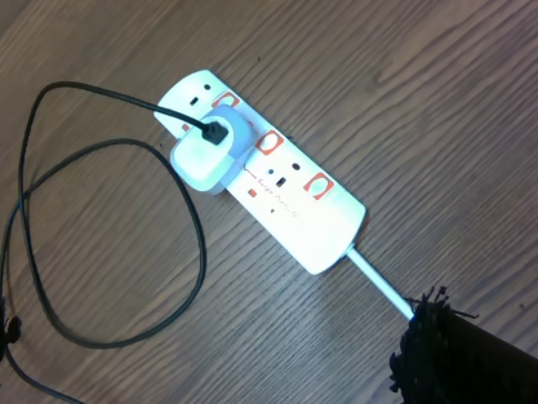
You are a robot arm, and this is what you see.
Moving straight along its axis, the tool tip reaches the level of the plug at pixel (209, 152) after 9.1 inches.
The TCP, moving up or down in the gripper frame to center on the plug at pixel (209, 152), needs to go 2.1 inches down.
